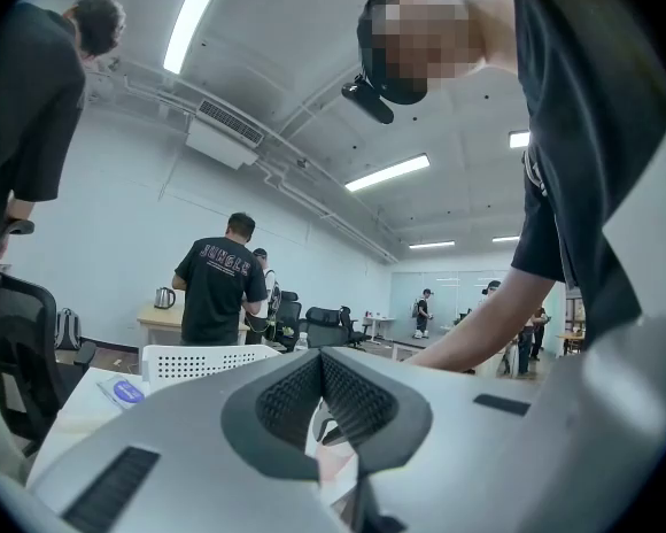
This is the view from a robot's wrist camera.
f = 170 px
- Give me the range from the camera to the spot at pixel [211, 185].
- Maybe 226.2 cm.
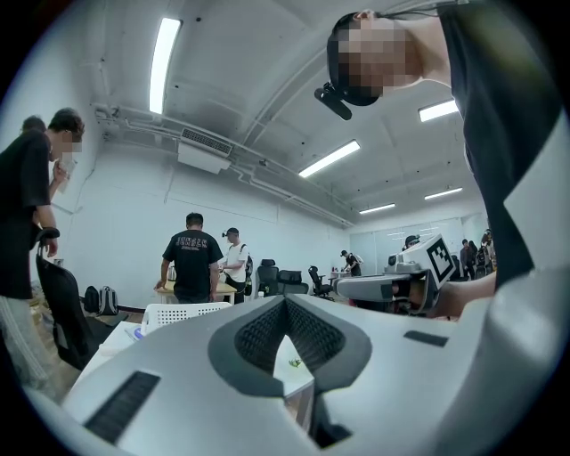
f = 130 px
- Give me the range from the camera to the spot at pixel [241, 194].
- Maybe 330.4 cm.
